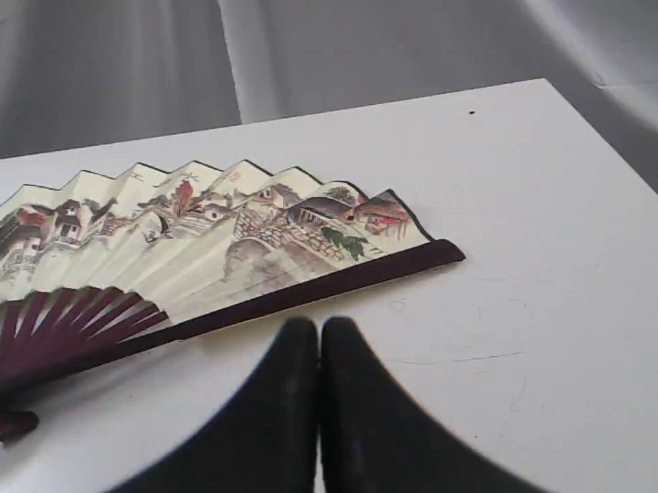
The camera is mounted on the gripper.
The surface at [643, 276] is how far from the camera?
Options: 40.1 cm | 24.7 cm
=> 40.1 cm
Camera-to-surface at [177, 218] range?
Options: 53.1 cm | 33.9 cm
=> 53.1 cm
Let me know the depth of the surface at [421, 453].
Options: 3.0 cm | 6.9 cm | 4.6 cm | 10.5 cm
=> 6.9 cm
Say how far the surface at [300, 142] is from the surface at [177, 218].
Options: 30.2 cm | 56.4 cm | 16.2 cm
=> 16.2 cm
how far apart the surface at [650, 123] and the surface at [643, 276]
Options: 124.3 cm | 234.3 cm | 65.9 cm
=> 124.3 cm
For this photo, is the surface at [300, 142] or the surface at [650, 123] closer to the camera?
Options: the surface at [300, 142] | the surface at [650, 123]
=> the surface at [300, 142]
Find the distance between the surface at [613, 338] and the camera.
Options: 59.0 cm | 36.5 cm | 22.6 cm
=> 36.5 cm
